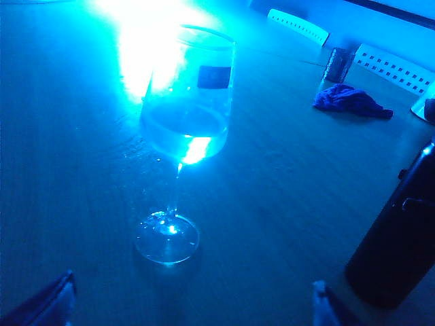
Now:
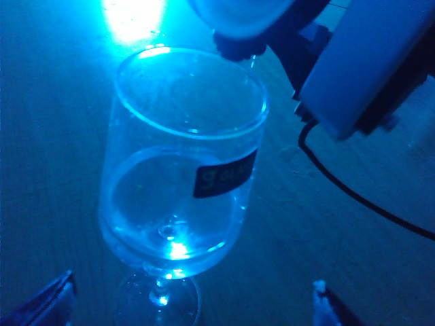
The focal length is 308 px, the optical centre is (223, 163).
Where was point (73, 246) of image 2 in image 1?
[104, 199]
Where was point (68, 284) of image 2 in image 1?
on the gripper
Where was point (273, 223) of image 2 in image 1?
[258, 198]
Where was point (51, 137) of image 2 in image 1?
[88, 135]
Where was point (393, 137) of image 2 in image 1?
[360, 152]
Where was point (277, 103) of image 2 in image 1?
[264, 125]
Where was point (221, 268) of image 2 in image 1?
[216, 221]
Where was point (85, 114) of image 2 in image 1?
[114, 123]
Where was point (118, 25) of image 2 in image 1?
[139, 70]
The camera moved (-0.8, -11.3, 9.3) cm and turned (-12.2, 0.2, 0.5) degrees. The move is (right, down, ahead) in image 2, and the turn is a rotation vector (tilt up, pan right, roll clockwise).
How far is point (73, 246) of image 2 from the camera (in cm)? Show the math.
Same point in image 1: (104, 199)
Lens distortion: small
Corrected for the turn = (104, 199) rotated by (12.2, -0.2, -0.5) degrees = (103, 134)
Shift in y = 134 − 246 = -112 px
Pixels from centre = 134 − 163 = -29 px
Depth = (focal length × move down − pixels from centre × move ahead) / shift = (308 × (-11.3) − (-29) × 9.3) / (-112) = (-3480.4 − (-269.7)) / (-112) = -3210.7 / (-112) = 28.7 cm
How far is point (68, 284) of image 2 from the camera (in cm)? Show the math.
Same point in image 1: it moves with the camera, so can't triangulate
Estimated depth ≈ 8.6 cm
